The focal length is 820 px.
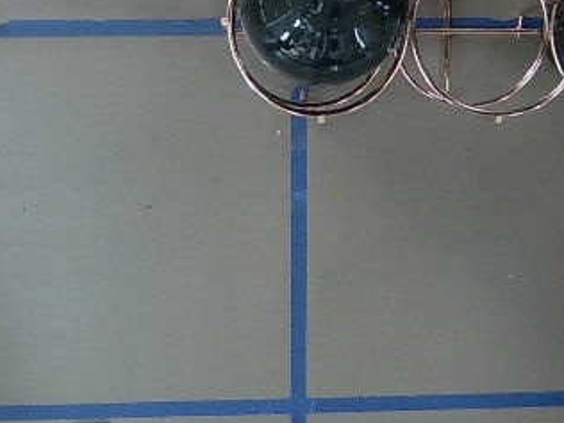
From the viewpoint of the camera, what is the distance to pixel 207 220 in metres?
0.517

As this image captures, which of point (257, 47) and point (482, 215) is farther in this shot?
point (482, 215)

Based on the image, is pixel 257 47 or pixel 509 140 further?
pixel 509 140

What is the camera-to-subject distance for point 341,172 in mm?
512

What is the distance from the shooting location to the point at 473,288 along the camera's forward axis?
529 mm

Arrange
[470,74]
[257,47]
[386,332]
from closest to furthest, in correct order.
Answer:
[257,47]
[470,74]
[386,332]

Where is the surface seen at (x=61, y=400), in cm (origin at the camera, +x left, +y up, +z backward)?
(13.9, -11.8, -53.9)

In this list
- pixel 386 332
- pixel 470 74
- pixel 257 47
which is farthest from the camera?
pixel 386 332

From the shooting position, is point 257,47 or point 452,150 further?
point 452,150

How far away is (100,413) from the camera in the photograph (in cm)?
54.1

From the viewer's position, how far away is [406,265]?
52.5cm

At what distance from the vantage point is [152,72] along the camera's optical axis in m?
0.497

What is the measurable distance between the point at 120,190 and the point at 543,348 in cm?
28.8

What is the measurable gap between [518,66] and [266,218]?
0.182 meters

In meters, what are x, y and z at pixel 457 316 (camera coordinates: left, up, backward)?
(-0.112, -0.067, -0.533)

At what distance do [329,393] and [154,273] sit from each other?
0.135m

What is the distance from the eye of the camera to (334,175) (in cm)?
51.3

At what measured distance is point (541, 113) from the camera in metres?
0.507

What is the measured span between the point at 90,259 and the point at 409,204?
20.2 centimetres

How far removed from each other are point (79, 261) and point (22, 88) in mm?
112

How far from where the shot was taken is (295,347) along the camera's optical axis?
53.5cm

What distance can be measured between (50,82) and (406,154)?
8.72 inches

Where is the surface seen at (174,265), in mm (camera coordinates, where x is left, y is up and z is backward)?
(67, -33, -522)
